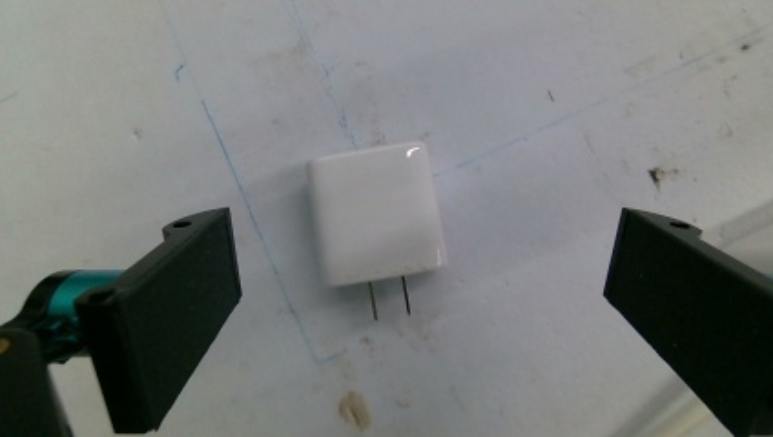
To fit around the white cube-shaped charger, the fingers should spread forty-five millimetres.
Relative to the camera, the white cube-shaped charger sits at a depth of one hundred forty-eight millimetres.
